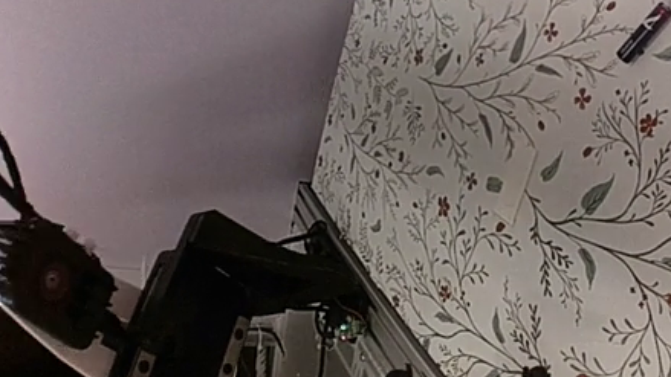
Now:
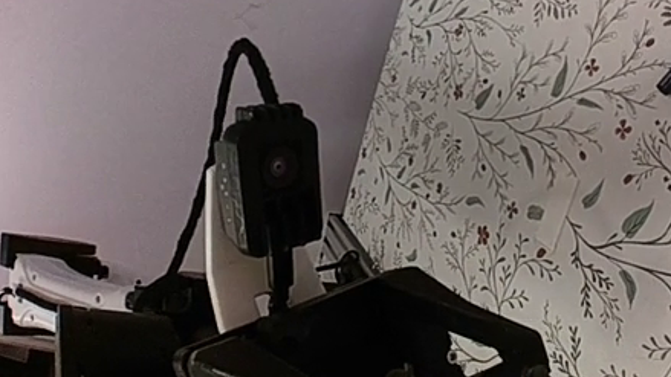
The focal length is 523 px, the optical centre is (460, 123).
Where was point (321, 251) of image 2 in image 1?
[292, 219]
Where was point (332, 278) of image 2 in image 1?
[302, 249]
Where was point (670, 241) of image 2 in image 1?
[630, 220]
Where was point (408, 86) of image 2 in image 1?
[371, 51]
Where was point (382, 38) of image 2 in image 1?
[346, 2]
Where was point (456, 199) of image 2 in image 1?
[417, 168]
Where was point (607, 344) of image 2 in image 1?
[567, 324]
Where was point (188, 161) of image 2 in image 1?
[154, 135]
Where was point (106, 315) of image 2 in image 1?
moved
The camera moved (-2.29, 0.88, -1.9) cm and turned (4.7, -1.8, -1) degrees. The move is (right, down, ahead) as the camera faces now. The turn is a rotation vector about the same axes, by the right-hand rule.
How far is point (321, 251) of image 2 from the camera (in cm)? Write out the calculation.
Match in image 1: (292, 219)
Lens distortion: too large to triangulate
Estimated depth ~ 82.6 cm
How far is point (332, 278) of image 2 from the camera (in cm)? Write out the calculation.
Match in image 1: (302, 249)
Lens distortion: too large to triangulate
Estimated depth ~ 71.9 cm
